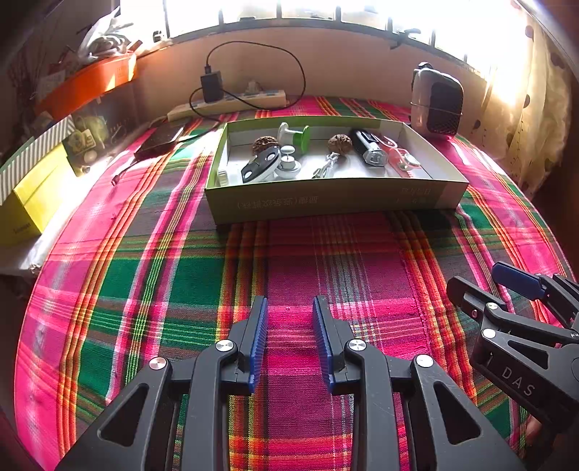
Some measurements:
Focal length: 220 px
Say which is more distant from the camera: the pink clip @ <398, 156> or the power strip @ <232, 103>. I'd go with the power strip.
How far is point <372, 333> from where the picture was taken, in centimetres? The camera is 11.6 centimetres from point <372, 333>.
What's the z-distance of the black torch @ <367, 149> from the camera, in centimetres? Estimated at 21.7 centimetres.
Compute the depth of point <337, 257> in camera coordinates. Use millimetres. Its depth is about 151 millimetres.
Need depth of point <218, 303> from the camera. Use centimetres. I'd say 13.0 centimetres.
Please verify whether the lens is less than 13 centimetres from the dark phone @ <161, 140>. Nope.
